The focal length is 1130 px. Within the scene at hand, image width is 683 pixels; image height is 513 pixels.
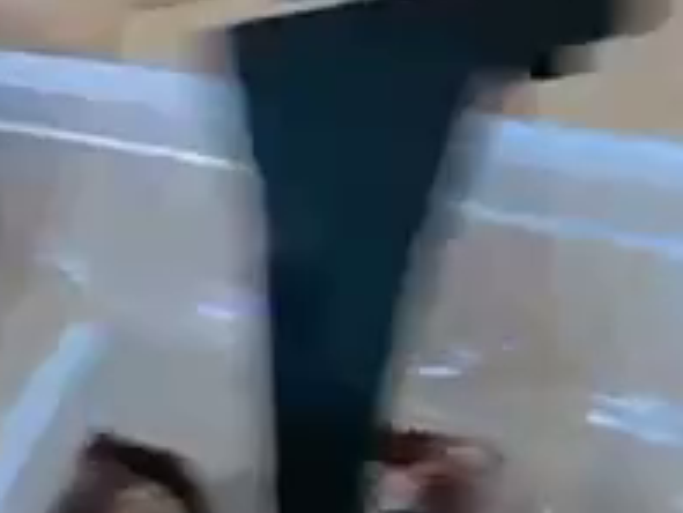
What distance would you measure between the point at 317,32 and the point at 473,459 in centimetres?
14.9

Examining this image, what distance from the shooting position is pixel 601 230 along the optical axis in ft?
0.672

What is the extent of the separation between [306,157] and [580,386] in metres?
0.173

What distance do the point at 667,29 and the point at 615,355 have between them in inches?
4.20

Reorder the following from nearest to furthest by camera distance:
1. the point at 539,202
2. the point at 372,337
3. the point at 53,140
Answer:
the point at 372,337
the point at 539,202
the point at 53,140

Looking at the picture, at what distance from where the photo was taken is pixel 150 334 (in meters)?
0.291

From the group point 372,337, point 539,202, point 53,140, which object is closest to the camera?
point 372,337

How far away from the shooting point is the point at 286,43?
8.8 centimetres

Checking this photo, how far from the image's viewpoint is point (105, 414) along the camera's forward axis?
0.912 feet

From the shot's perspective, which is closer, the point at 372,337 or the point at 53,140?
the point at 372,337

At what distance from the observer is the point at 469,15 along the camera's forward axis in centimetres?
8.6

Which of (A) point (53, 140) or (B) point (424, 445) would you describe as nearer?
(B) point (424, 445)

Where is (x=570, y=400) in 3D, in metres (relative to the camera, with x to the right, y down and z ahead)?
(0.049, 0.032, 0.252)

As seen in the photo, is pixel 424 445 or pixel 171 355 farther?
pixel 171 355

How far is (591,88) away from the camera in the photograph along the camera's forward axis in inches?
12.34

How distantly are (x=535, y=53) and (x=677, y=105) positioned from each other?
0.745ft

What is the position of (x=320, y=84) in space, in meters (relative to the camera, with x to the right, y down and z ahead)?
(-0.002, -0.013, 0.090)

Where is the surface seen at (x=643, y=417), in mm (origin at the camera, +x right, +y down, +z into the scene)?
(63, 35, 246)

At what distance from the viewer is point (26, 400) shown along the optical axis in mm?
287

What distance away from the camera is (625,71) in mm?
314

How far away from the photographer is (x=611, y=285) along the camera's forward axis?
0.270m
